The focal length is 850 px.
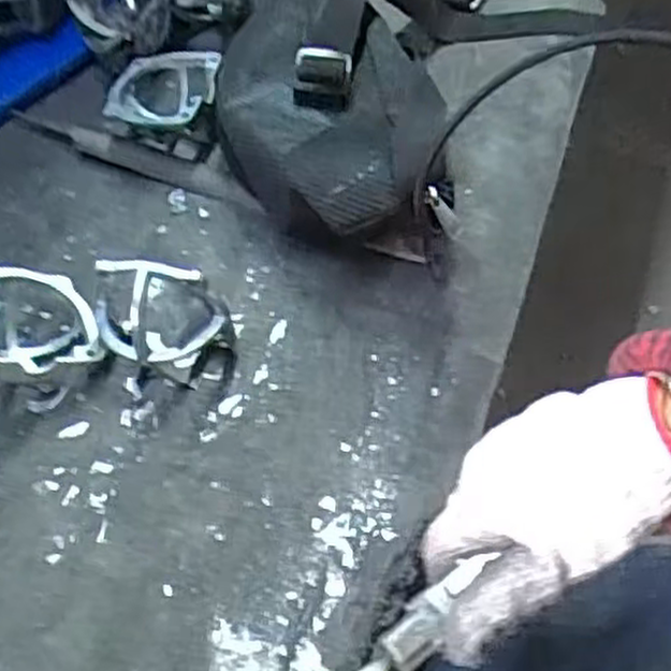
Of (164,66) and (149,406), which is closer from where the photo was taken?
(149,406)

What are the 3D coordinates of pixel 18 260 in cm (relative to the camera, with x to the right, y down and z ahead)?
(-23.1, -5.4, 62.6)

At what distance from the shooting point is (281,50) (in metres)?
0.633

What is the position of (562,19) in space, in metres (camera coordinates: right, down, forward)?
(0.200, -0.278, 0.756)

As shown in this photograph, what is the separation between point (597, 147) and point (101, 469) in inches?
45.29

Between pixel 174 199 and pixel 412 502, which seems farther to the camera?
pixel 174 199

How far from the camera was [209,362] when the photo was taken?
1.779 feet

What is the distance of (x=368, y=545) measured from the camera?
47.4cm

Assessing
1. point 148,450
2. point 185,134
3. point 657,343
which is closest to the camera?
point 657,343

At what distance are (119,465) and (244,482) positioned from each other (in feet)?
0.250

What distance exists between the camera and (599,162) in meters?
1.456

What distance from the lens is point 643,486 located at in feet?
1.238

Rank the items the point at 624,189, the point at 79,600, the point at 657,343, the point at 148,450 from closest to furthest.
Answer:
1. the point at 657,343
2. the point at 79,600
3. the point at 148,450
4. the point at 624,189

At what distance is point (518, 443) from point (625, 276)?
4.692ft

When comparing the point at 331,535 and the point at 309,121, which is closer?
the point at 331,535

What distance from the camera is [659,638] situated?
47.2 centimetres

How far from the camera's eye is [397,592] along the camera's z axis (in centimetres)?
46.1

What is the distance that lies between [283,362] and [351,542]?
12.9cm

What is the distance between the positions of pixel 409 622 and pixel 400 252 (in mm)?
271

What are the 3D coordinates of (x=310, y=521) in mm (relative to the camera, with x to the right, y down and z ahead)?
(-14, 107, 485)

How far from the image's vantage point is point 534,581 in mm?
384

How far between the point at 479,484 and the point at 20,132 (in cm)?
47.6

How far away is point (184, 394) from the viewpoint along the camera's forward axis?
1.737ft
